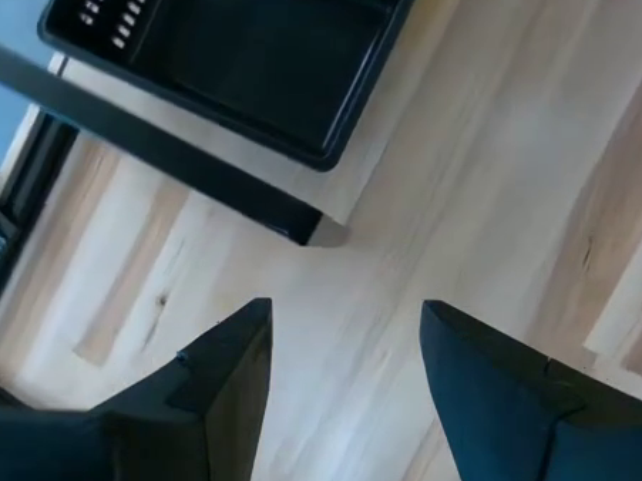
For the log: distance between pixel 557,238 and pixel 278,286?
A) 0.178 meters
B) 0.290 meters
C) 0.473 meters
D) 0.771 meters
A) 0.178 meters

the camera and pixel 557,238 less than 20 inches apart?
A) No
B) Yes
B) Yes

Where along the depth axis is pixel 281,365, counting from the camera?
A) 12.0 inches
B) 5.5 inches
A) 12.0 inches

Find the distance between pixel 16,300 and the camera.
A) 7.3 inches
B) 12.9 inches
B) 12.9 inches

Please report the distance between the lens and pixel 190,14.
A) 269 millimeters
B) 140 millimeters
A) 269 millimeters

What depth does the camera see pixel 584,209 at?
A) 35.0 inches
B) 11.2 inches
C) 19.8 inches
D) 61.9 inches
B) 11.2 inches

